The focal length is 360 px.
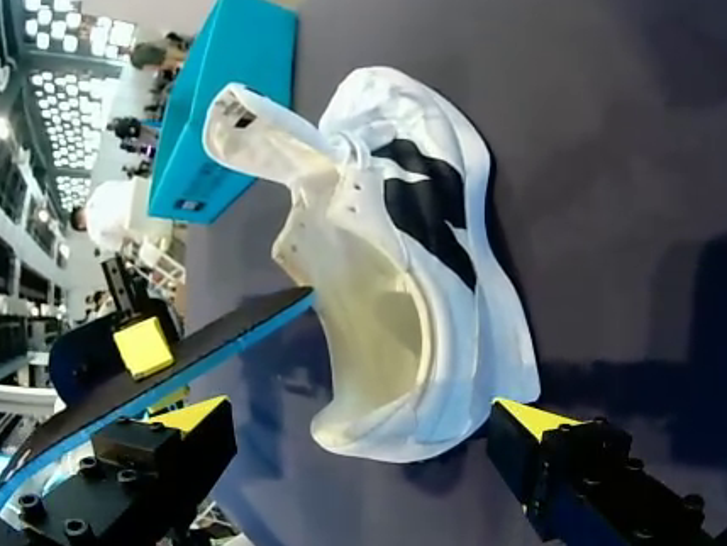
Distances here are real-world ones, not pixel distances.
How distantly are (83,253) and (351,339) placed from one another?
7990 mm

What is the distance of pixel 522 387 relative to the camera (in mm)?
179

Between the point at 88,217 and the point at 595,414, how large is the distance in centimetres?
278.0

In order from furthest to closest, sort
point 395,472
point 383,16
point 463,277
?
point 383,16 > point 395,472 > point 463,277

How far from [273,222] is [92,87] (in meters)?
7.53

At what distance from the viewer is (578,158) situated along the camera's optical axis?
0.580ft

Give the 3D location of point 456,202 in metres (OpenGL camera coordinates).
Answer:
(0.054, 0.041, -0.200)

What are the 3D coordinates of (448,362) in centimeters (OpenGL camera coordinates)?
(3.7, -3.9, -15.0)

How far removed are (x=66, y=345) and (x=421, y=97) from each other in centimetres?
30.8

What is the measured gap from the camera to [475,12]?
0.761ft

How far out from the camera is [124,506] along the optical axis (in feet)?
0.15

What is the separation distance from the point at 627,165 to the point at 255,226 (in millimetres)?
477

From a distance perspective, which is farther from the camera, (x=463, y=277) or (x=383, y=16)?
(x=383, y=16)

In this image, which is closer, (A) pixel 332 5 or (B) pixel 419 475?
(B) pixel 419 475

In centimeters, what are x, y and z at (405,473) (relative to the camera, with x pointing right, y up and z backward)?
(3.5, -16.6, -26.0)

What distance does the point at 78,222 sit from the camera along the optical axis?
1999 millimetres

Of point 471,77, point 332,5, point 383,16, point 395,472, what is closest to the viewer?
point 471,77

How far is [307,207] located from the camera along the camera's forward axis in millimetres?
207

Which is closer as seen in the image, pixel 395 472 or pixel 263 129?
pixel 263 129

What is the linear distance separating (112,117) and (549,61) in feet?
25.83

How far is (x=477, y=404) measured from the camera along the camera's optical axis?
0.16 meters

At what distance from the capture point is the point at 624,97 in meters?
0.15

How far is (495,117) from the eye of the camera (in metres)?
0.22
